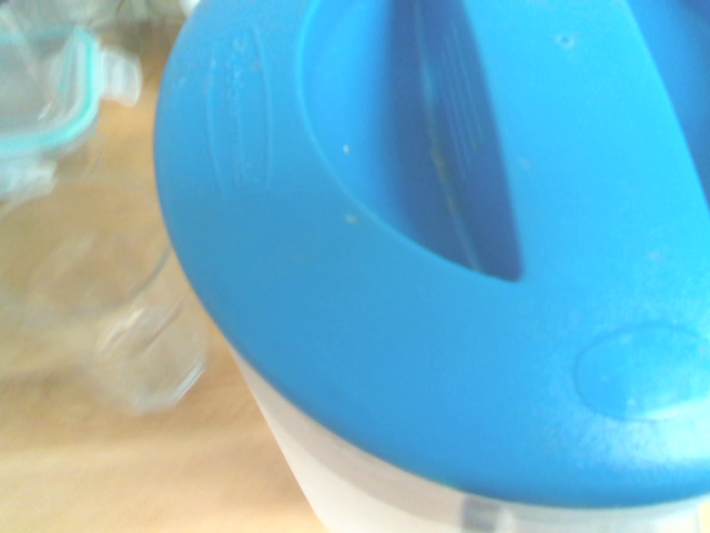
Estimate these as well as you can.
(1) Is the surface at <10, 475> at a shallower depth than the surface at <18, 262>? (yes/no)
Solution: Yes.
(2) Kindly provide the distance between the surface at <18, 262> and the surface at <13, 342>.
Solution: 58 mm.
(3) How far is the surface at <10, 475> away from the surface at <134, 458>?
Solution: 66 mm.
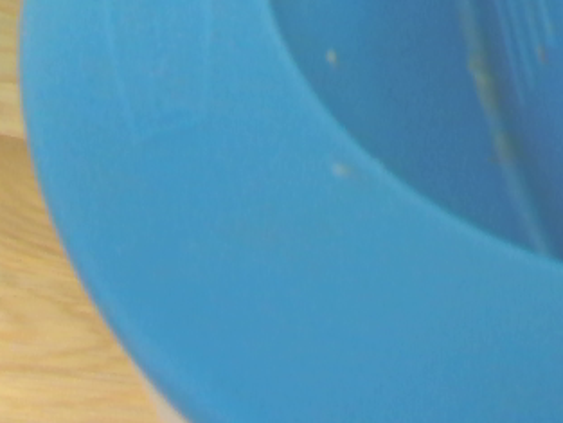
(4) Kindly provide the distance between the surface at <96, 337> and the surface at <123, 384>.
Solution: 21 mm.
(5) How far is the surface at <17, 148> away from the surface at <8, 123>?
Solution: 12 mm.
